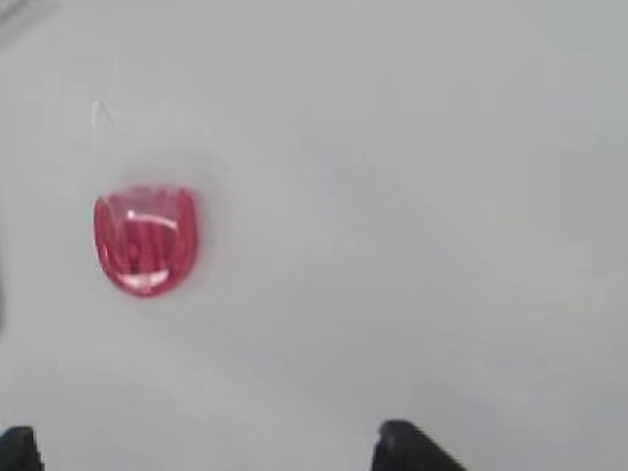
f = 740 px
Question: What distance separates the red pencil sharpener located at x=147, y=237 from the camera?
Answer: 27.4 cm.

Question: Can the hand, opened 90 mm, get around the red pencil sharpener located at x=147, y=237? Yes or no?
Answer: Yes.

